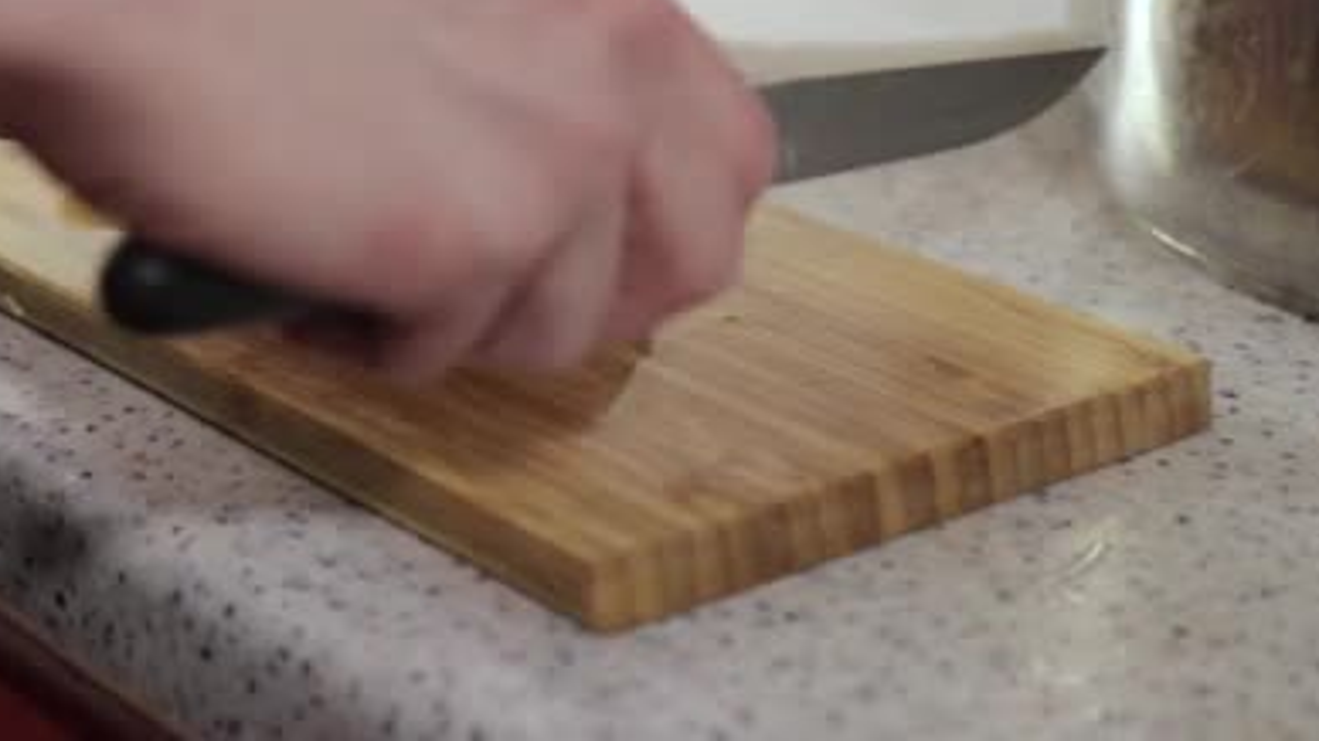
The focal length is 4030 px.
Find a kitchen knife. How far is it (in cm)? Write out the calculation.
Position in the image: (807, 151)
Endpoints: (107, 314), (1099, 56)
Size in the image = √((1099 − 107)² + (314 − 56)²) = 1025 px
Physical size ≈ 23.1 cm
Depth = focal length × physical size / size in the image = 4030 × 23.1 / 1025 = 90.8 cm
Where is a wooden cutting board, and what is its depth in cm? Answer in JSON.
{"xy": [637, 423], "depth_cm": 84.1}
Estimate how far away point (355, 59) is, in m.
0.709
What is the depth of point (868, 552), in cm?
81.7
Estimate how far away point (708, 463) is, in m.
0.822
